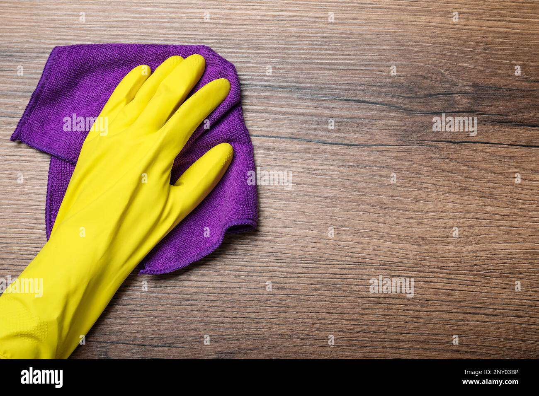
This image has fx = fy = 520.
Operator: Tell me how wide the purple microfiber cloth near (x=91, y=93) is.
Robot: 240 mm.
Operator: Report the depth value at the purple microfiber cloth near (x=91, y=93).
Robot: 489 mm.
